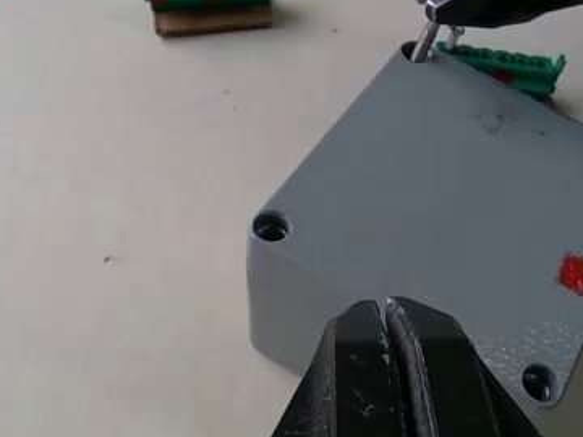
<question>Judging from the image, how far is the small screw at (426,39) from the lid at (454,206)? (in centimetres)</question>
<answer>~4.8 centimetres</answer>
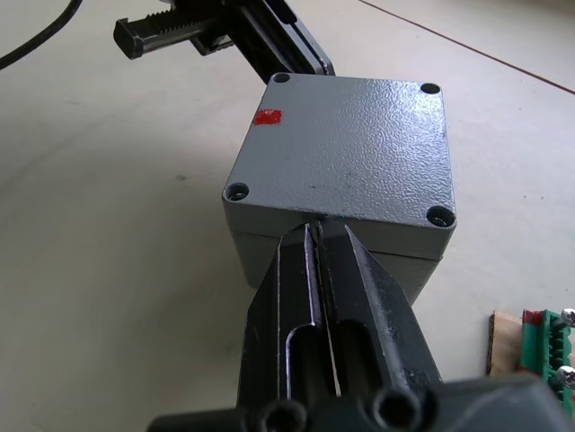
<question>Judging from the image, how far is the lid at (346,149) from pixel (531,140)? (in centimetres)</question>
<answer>~16.2 centimetres</answer>
